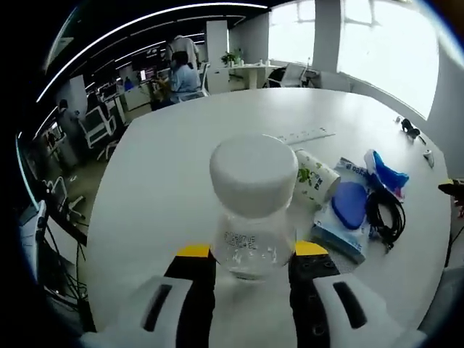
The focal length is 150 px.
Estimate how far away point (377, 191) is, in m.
0.237
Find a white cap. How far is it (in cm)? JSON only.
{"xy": [254, 168], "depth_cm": 5.6}
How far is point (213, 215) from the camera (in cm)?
23.5
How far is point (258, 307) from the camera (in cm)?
13.8
